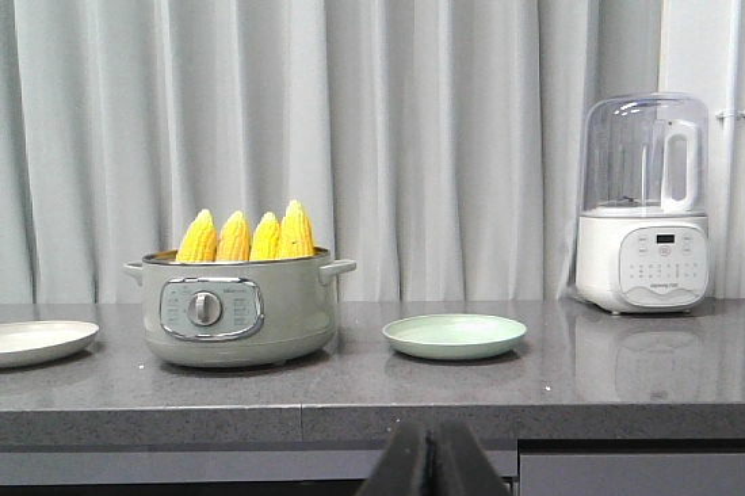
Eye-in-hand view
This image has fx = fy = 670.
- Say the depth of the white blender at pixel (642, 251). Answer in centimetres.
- Roughly 109.4 centimetres.
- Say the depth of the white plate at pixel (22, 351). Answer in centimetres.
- Roughly 83.4 centimetres.
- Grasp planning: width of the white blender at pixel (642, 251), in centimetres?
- The white blender at pixel (642, 251): about 21.2 centimetres.
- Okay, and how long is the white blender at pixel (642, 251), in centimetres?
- That's around 35.6 centimetres.
